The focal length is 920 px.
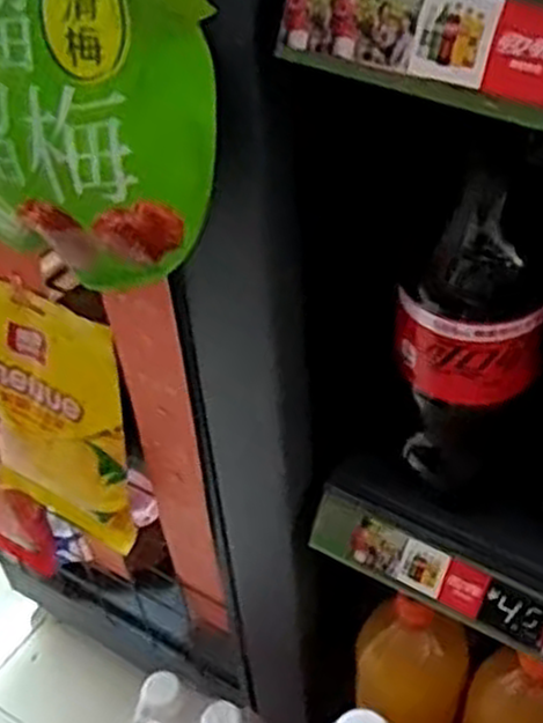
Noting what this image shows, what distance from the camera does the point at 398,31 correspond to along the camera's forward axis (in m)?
0.340

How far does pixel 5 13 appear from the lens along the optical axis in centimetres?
40.0

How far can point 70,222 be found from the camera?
1.432ft

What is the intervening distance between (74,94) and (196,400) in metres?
0.225

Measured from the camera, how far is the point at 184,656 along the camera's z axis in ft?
2.964

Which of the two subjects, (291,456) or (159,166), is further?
(291,456)

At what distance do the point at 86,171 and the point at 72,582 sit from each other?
2.058ft

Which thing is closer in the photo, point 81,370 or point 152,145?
point 152,145

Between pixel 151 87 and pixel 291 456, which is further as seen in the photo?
pixel 291 456

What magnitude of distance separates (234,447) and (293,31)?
0.287 m

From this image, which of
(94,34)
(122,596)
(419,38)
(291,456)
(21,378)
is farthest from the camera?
(122,596)

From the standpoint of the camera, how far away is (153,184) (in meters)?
0.408

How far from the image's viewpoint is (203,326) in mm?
518

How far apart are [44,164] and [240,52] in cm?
10.2

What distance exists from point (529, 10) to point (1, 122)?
23.2cm

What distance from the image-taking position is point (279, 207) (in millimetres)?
440

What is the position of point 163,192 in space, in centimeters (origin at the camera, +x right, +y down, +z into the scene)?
(-4.6, -7.3, 40.6)

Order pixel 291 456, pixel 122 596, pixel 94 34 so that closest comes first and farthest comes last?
pixel 94 34, pixel 291 456, pixel 122 596

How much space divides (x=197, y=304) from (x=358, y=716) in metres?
0.240

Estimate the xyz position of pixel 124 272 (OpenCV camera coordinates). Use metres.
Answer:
(-0.070, -0.042, 0.448)

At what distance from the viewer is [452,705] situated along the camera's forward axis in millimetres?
689

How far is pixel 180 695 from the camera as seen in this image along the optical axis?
2.491 ft

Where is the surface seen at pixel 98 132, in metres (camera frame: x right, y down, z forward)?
(-0.072, -0.096, 0.401)
